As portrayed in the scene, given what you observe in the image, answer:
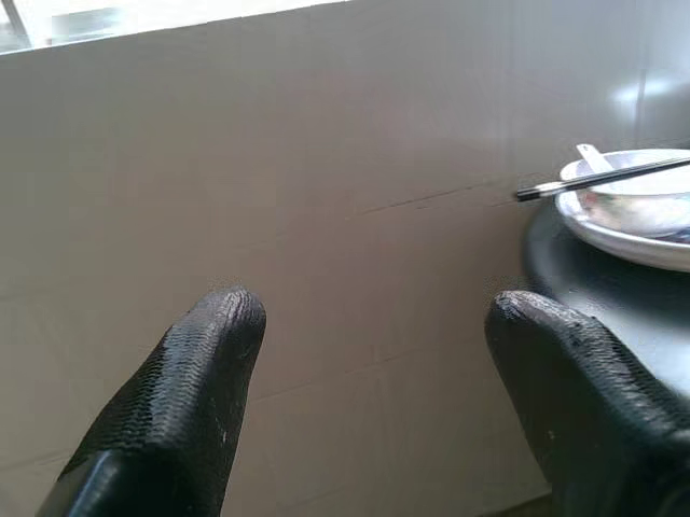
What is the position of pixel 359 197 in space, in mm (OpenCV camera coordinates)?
(15, -74, 522)

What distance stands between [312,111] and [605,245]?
0.308 metres

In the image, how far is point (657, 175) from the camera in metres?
0.384

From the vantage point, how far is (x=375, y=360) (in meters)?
0.631

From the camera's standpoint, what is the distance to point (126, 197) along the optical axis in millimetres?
456

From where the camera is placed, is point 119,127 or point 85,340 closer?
point 119,127

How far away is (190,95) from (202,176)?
81 millimetres

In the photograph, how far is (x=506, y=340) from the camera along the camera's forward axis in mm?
96

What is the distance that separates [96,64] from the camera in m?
0.402

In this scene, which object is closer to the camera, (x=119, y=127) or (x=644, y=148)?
(x=119, y=127)

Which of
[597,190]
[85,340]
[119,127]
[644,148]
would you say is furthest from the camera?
[644,148]

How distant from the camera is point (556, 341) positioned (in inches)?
2.93

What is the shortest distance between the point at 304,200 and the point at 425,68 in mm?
198

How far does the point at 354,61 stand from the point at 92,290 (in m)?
0.381

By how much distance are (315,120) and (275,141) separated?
4.9cm

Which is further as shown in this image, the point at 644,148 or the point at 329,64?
the point at 644,148

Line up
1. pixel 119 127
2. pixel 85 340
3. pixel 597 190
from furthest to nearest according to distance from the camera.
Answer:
1. pixel 85 340
2. pixel 119 127
3. pixel 597 190

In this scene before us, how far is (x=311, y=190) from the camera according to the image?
1.650 feet

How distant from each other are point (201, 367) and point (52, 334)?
21.21 inches

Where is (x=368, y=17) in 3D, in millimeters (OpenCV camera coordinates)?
(22, -247, 443)

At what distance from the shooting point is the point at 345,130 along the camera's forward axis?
0.484 m

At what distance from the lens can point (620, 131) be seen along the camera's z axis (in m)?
0.574

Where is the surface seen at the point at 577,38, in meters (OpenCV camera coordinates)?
(0.270, -0.260, 0.507)
